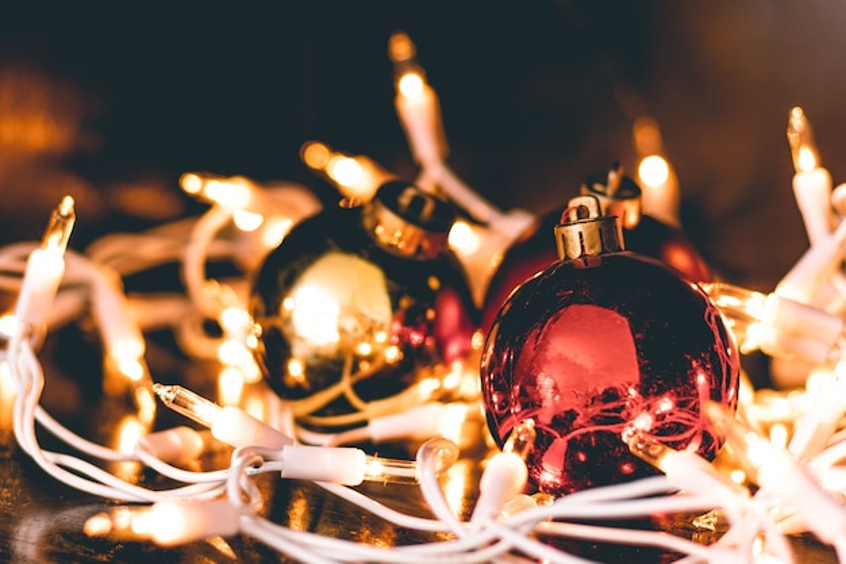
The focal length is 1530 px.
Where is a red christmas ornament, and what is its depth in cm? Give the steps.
Pixel: (606, 359)
Endpoints: (581, 488), (614, 218)
Apparent size = sqrt((614 - 581)**2 + (488 - 218)**2) = 272 px
Actual size ~ 6.5 cm
Distance from the camera = focal length * actual size / apparent size = 1530 * 6.5 / 272 = 36.6 cm
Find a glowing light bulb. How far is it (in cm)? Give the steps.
Pixel: (166, 522)
Endpoints: (83, 528), (239, 517)
Apparent size = sqrt((239 - 83)**2 + (528 - 517)**2) = 156 px
Actual size ~ 3.3 cm
Distance from the camera = focal length * actual size / apparent size = 1530 * 3.3 / 156 = 32.4 cm
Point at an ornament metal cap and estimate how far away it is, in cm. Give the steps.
Pixel: (408, 221)
Endpoints: (366, 204), (448, 234)
Apparent size = sqrt((448 - 366)**2 + (234 - 204)**2) = 87 px
Actual size ~ 2.4 cm
Distance from the camera = focal length * actual size / apparent size = 1530 * 2.4 / 87 = 42.2 cm
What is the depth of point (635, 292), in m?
0.366
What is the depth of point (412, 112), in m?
0.537
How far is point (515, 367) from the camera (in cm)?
37.0
